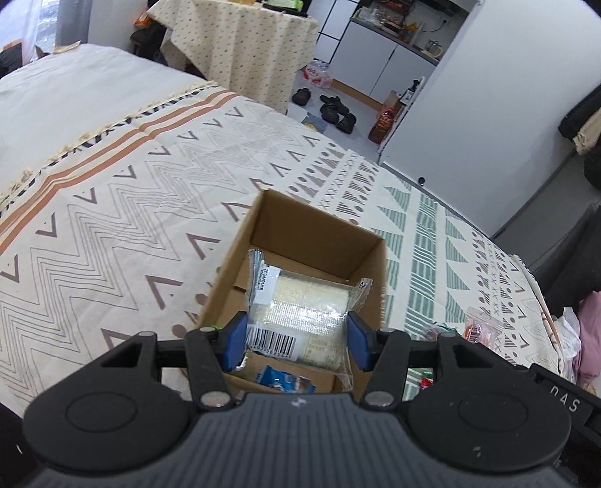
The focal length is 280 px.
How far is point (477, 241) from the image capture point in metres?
0.624

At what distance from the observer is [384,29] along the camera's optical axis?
1.915 meters

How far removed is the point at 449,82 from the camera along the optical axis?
1132 millimetres

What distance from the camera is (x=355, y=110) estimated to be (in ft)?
7.094

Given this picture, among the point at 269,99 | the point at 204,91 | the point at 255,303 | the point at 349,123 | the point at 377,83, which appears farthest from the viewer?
the point at 377,83

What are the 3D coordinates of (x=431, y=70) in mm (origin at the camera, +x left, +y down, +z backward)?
(-1218, -1639, -1950)

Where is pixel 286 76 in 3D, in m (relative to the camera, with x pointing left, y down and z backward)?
(0.039, -0.585, -0.814)

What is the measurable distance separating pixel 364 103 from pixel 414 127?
121.5 centimetres

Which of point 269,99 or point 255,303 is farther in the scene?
point 269,99

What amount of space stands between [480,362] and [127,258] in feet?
1.133

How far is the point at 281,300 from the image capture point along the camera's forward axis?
0.483ft

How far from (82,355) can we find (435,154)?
1745 millimetres

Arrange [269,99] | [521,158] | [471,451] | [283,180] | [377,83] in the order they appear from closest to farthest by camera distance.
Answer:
[471,451] < [283,180] < [269,99] < [521,158] < [377,83]

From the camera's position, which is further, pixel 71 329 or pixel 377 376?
pixel 71 329

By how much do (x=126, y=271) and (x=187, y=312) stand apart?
0.090 metres

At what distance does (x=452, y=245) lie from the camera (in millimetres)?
566

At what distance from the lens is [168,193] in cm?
38.0

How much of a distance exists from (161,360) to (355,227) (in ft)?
0.845

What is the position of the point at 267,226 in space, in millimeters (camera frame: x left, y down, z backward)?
(37, -28, -334)

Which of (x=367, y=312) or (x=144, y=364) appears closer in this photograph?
(x=144, y=364)

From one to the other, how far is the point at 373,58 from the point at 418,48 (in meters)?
0.600

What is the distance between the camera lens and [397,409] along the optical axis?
0.185ft

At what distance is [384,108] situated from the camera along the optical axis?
74.33 inches
